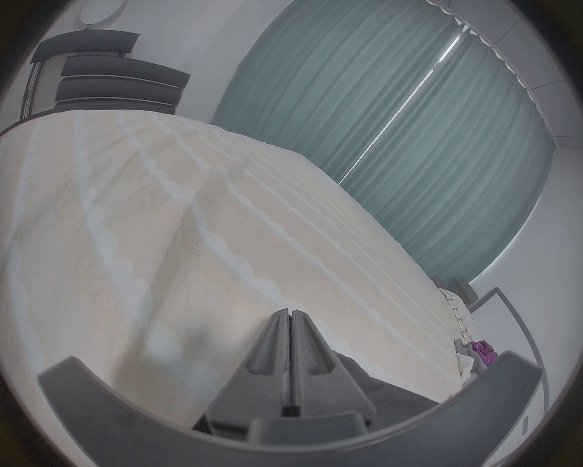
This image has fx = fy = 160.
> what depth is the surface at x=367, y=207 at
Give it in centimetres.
128.2 cm
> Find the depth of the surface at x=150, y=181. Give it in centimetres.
11.6 cm
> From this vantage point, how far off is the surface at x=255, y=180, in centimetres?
25.3 cm
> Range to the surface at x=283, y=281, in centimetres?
13.5 cm
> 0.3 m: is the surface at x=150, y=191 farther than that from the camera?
no
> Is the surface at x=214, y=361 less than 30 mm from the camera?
no
